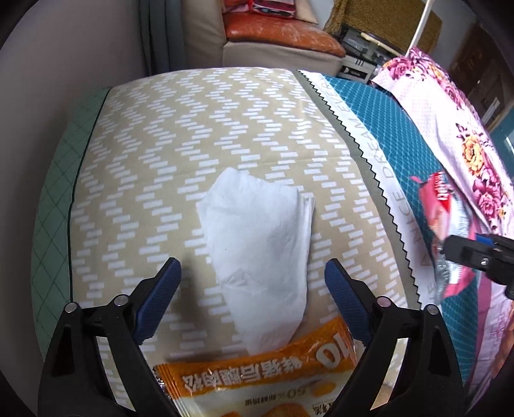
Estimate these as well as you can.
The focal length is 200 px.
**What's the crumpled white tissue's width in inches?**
3

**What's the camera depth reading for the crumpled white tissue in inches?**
5

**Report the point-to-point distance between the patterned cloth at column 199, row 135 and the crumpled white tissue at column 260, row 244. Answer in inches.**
4

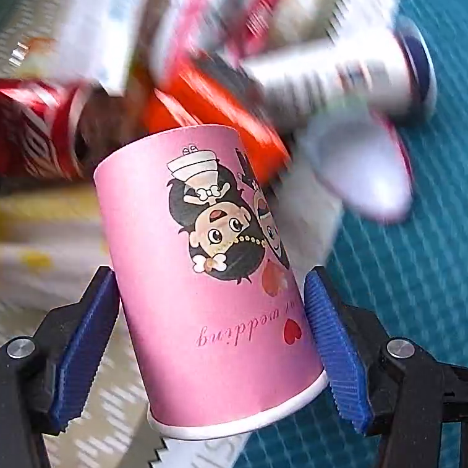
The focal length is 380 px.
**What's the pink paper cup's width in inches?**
2

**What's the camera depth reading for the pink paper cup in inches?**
4

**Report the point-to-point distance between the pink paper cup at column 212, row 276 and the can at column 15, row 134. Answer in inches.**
6

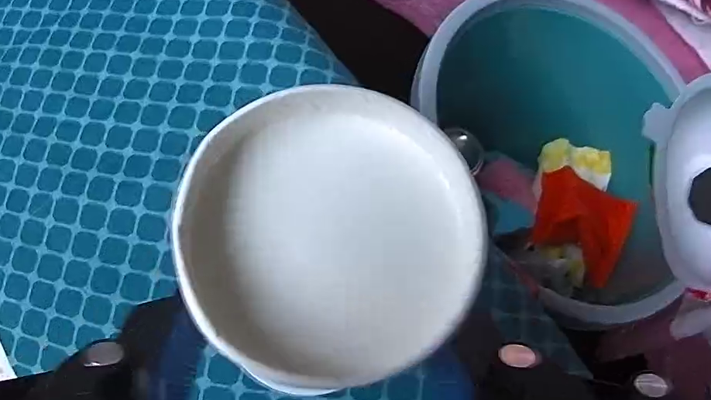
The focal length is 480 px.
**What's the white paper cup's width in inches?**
2

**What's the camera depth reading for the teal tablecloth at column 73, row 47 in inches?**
8

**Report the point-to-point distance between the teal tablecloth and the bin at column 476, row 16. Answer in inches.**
10

